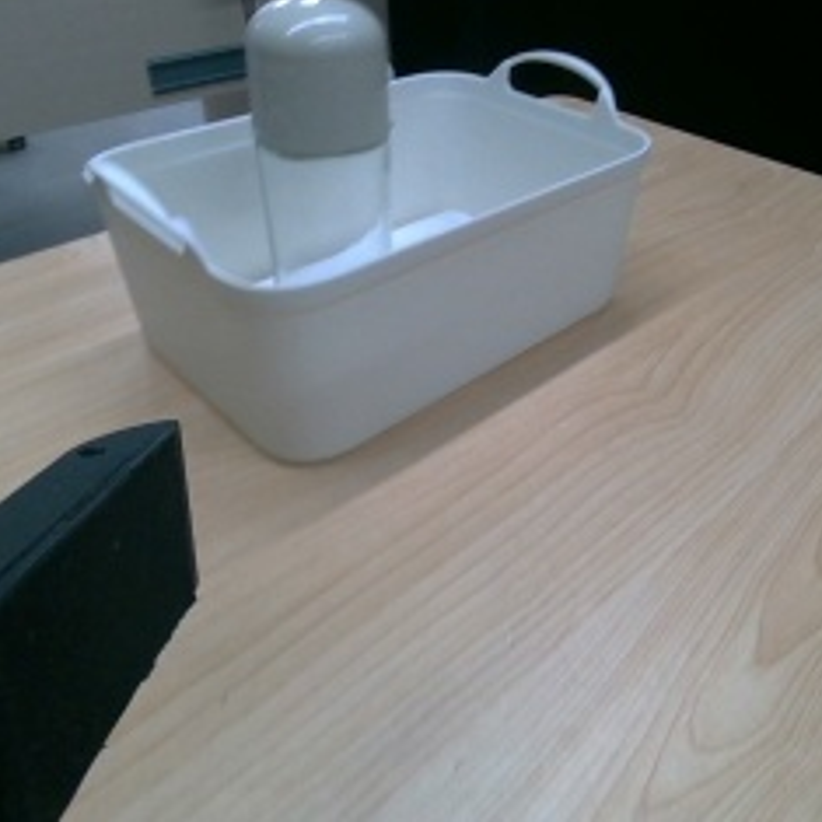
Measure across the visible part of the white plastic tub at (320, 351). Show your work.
Actual size ≈ 25.7 cm
Opposite edges: (142, 322), (631, 200)
Size in pixels = √((631 - 142)² + (322 - 200)²) = 504 px
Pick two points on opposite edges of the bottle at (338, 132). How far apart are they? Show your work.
Actual size ≈ 5.7 cm
Opposite edges: (258, 141), (390, 127)
Size in pixels = √((390 - 258)² + (141 - 127)²) = 133 px
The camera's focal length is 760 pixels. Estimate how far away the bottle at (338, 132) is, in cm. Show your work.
Depth = focal length × actual size / size in pixels = 760 × 5.7 / 133 = 32.6 cm
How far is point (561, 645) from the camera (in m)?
0.27
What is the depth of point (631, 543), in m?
0.31
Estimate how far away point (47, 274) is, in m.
0.46
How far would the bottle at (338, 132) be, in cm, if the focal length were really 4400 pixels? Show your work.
Depth = focal length × actual size / size in pixels = 4400 × 5.7 / 133 = 188.6 cm
